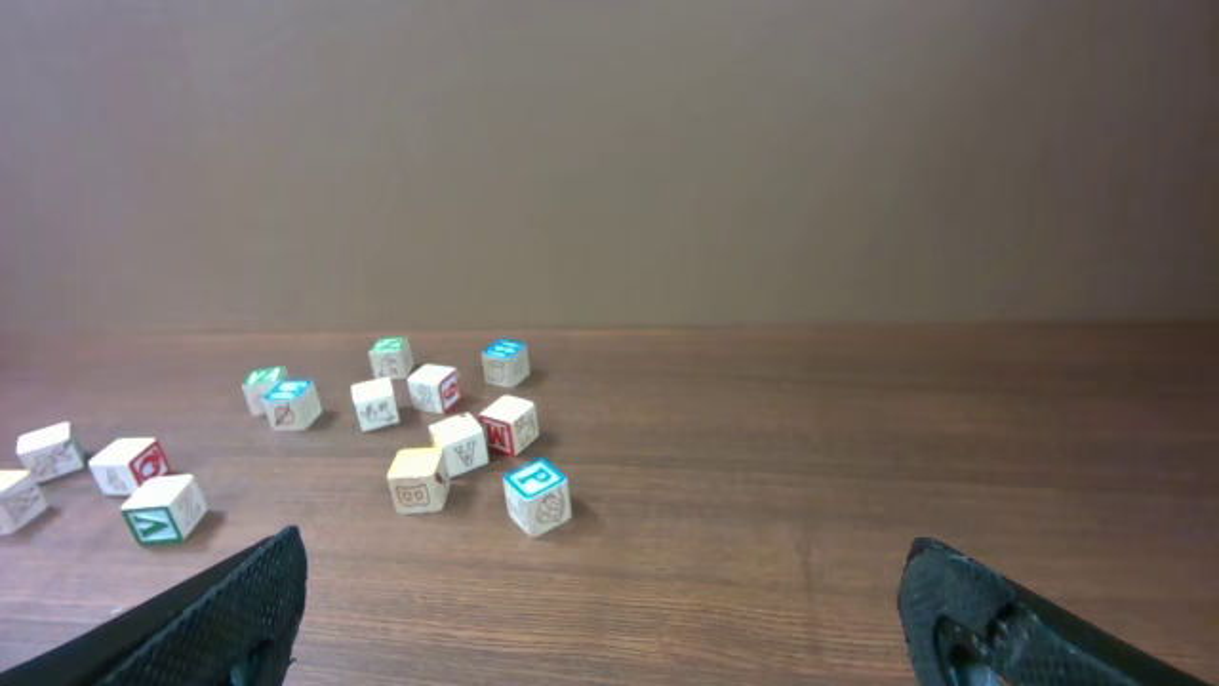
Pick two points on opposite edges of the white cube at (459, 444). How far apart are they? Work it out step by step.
Physical span ≈ 3.9 cm
Opposite edges: (451, 417), (468, 469)
Apparent span = √((468 - 451)² + (469 - 417)²) = 55 px
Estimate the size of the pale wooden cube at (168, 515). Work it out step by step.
Physical span ≈ 4.4 cm
Opposite edges: (151, 481), (181, 542)
Apparent span = √((181 - 151)² + (542 - 481)²) = 68 px
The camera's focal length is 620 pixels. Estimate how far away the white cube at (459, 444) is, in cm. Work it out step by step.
Distance from the camera = focal length × physical span / apparent span = 620 × 3.9 / 55 = 44.0 cm
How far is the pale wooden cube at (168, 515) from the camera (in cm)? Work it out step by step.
Distance from the camera = focal length × physical span / apparent span = 620 × 4.4 / 68 = 40.1 cm
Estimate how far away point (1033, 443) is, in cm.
42.0
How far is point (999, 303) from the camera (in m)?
0.59
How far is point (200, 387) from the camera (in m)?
0.58
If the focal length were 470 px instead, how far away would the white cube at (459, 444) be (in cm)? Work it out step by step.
Distance from the camera = focal length × physical span / apparent span = 470 × 3.9 / 55 = 33.3 cm
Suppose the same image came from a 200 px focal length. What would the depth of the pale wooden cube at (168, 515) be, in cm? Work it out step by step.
Distance from the camera = focal length × physical span / apparent span = 200 × 4.4 / 68 = 12.9 cm
